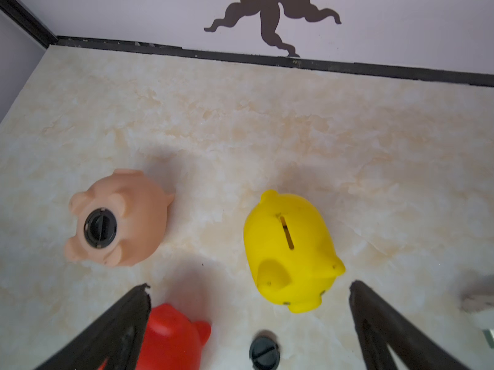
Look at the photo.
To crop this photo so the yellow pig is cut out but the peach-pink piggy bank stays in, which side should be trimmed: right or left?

right

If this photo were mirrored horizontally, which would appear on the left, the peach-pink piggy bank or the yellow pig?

the yellow pig

